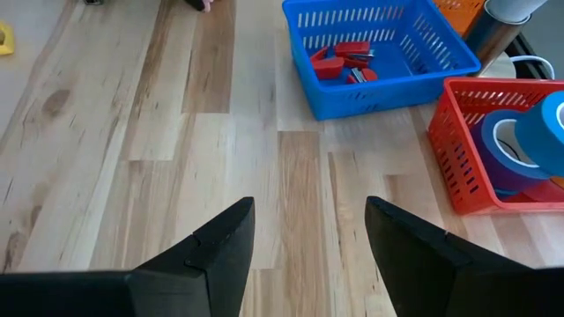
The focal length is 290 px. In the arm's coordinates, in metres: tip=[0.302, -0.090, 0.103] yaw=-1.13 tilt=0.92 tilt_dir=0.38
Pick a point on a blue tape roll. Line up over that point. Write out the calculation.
Blue tape roll: at (539, 127)
Spot straight below the gripper: (288, 267)
Error right in the picture ≈ 0.169 m
Error up in the picture ≈ 0.081 m
Picture right, in the arm's axes = (cos(yaw), sin(yaw)) = (cos(-1.13), sin(-1.13)) = (0.427, -0.904)
Picture up, in the arm's axes = (-sin(yaw), cos(yaw)) = (0.904, 0.427)
Move = error right × picture right + error up × picture up = 0.169 × (0.427, -0.904) + 0.081 × (0.904, 0.427) = (0.145, -0.118) m
Target = tip + move = (0.302, -0.090) + (0.145, -0.118) = (0.447, -0.208) m
Length of the move = √(0.145² + (-0.118)²) = 0.187 m
Lined up to begin with (within 0.02 m)? 0.187 ≥ 0.02, so no
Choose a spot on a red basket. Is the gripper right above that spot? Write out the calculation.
Red basket: at (474, 96)
Spot straight below the gripper: (288, 267)
Error right in the picture ≈ 0.159 m
Error up in the picture ≈ 0.135 m
Picture right, in the arm's axes = (cos(yaw), sin(yaw)) = (cos(-1.13), sin(-1.13)) = (0.427, -0.904)
Picture up, in the arm's axes = (-sin(yaw), cos(yaw)) = (0.904, 0.427)
Move = error right × picture right + error up × picture up = 0.159 × (0.427, -0.904) + 0.135 × (0.904, 0.427) = (0.190, -0.086) m
Target = tip + move = (0.302, -0.090) + (0.190, -0.086) = (0.492, -0.176) m
Length of the move = √(0.190² + (-0.086)²) = 0.209 m
Lined up (within 0.02 m)? 0.209 ≥ 0.02, so no
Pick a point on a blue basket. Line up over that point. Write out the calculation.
Blue basket: at (424, 54)
Spot straight below the gripper: (288, 267)
Error right in the picture ≈ 0.139 m
Error up in the picture ≈ 0.208 m
Picture right, in the arm's axes = (cos(yaw), sin(yaw)) = (cos(-1.13), sin(-1.13)) = (0.427, -0.904)
Picture up, in the arm's axes = (-sin(yaw), cos(yaw)) = (0.904, 0.427)
Move = error right × picture right + error up × picture up = 0.139 × (0.427, -0.904) + 0.208 × (0.904, 0.427) = (0.247, -0.037) m
Target = tip + move = (0.302, -0.090) + (0.247, -0.037) = (0.549, -0.127) m
Length of the move = √(0.247² + (-0.037)²) = 0.250 m
Lined up to begin with (within 0.02 m)? 0.250 ≥ 0.02, so no
